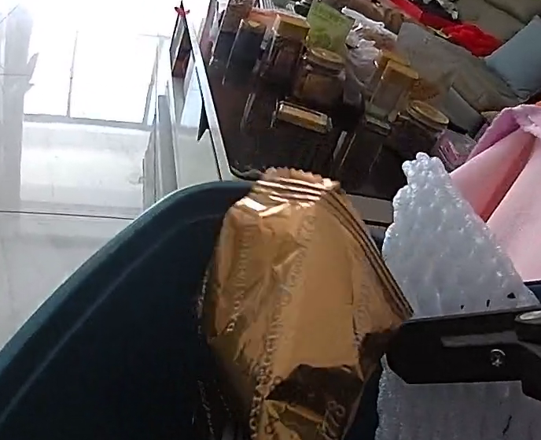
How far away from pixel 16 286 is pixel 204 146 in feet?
1.619

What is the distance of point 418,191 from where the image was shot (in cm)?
15.0

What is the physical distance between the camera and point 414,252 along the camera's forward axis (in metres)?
0.140

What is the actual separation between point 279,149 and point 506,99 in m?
1.378

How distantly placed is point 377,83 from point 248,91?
0.256 m

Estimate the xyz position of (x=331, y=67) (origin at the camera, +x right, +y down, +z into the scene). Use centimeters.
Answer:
(11.8, -30.5, 92.1)

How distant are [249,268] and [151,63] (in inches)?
80.44

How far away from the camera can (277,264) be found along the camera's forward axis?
0.106 m

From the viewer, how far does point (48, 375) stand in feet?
0.397

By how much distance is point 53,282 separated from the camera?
3.126 ft

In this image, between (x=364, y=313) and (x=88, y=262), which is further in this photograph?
(x=88, y=262)

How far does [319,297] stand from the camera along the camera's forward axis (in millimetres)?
100

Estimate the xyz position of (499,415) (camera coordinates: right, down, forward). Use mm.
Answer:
(64, 51, 114)

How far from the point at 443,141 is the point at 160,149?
0.842 meters

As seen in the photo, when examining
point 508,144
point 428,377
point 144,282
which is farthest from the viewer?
point 508,144

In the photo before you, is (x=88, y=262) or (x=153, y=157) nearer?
(x=88, y=262)

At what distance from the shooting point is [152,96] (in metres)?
1.733

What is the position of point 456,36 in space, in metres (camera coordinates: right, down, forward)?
(0.933, -0.977, 2.233)

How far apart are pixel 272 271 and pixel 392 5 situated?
2.617m

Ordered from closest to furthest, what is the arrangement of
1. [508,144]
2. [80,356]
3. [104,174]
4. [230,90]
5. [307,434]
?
1. [307,434]
2. [80,356]
3. [508,144]
4. [230,90]
5. [104,174]

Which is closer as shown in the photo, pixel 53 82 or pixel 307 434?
pixel 307 434

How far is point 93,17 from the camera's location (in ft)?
7.435

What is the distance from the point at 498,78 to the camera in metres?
1.984
